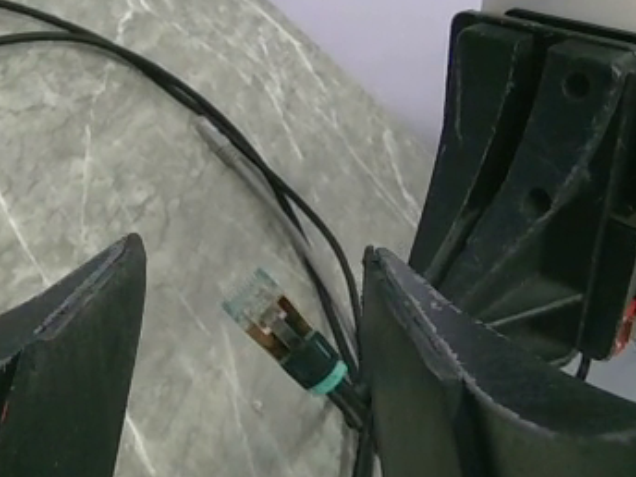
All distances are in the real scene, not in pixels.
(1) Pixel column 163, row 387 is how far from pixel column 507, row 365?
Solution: Approximately 0.32 metres.
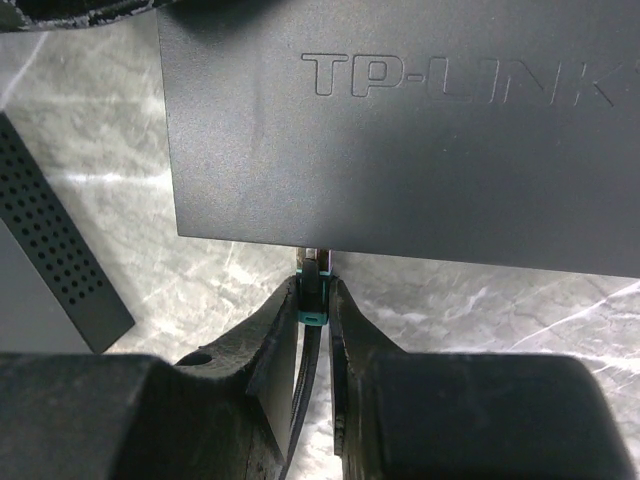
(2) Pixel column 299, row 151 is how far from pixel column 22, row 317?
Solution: Approximately 0.13 metres.
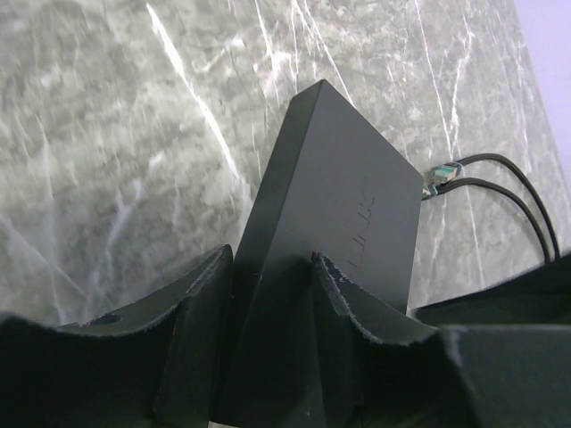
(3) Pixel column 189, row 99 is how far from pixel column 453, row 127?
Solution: Approximately 0.27 metres.
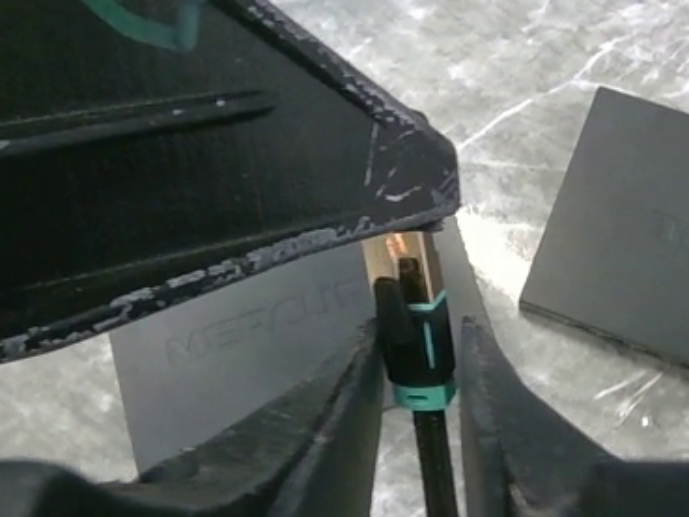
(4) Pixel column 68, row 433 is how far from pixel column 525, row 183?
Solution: Approximately 0.24 metres.
